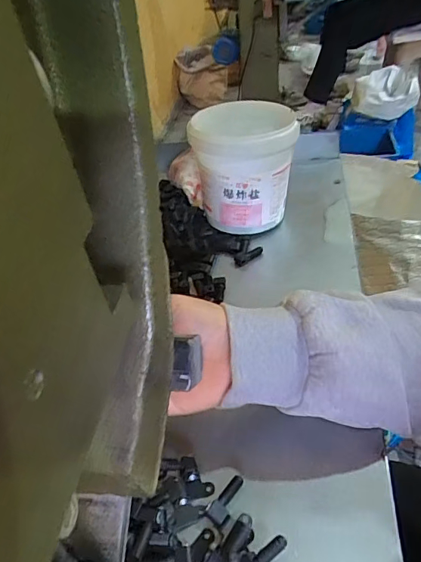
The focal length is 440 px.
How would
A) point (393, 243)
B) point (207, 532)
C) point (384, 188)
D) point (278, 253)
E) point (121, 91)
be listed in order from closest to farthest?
point (121, 91)
point (207, 532)
point (278, 253)
point (393, 243)
point (384, 188)

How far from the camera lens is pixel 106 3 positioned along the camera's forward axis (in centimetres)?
13.5

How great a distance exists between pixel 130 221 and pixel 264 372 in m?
0.19

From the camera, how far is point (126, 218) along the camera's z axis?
153 mm

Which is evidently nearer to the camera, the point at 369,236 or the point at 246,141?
the point at 246,141

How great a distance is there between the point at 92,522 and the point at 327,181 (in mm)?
548

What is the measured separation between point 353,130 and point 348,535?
6.823 ft

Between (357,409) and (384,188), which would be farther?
(384,188)

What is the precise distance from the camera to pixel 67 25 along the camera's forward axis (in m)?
0.14

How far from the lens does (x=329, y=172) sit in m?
0.64

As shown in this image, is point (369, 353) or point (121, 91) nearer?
point (121, 91)

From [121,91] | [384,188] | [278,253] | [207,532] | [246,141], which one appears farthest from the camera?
[384,188]

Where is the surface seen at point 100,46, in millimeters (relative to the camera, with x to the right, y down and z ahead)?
(-35, -74, 140)

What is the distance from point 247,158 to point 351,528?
1.151ft

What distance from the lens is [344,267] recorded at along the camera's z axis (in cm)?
49.4

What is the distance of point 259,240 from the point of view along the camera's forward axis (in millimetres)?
532

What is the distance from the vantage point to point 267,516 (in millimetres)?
302

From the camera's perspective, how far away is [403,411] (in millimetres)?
308

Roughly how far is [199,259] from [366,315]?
0.791 ft

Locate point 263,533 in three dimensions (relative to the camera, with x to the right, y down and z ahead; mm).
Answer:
(36, 173, 296)

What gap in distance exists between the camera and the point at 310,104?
8.669 ft

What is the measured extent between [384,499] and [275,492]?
2.94 inches

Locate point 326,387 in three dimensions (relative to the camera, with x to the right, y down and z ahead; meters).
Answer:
(0.079, 0.073, 0.299)
